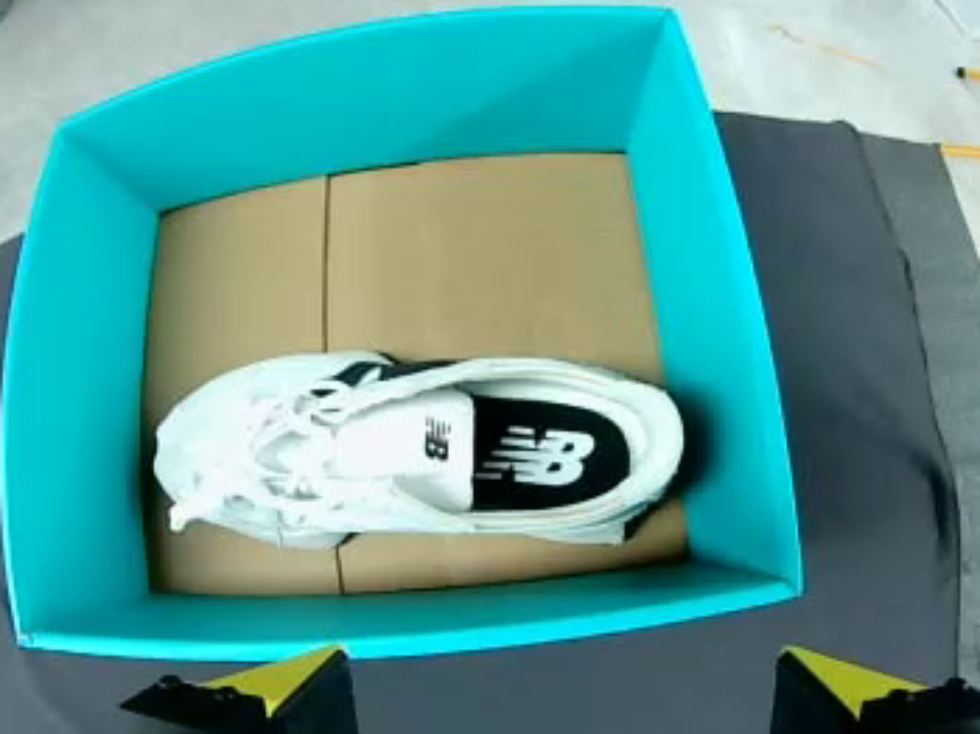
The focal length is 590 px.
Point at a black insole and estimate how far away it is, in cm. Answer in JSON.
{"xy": [544, 455], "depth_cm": 30.2}
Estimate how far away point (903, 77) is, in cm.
136.1
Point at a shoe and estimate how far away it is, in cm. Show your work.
Location: (295, 452)
Opposite edges: (418, 362), (418, 530)
Apparent span = 530 - 362 = 168 px
Actual span ~ 7.5 cm
Depth = focal length * actual span / apparent span = 590 * 7.5 / 168 = 26.3 cm
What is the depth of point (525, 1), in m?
1.249
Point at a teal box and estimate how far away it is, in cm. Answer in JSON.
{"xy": [483, 82], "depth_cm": 29.1}
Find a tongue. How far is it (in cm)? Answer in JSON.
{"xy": [415, 441], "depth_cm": 25.5}
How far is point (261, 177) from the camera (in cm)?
33.9
